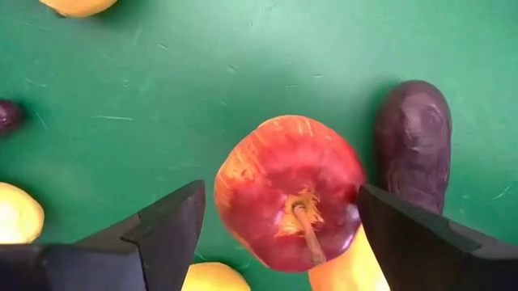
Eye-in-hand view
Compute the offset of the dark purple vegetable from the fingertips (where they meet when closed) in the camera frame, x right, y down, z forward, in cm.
(7.5, -2.1, 3.5)
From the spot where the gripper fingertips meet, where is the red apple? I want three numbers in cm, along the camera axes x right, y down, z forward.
(0.2, 0.3, -0.7)
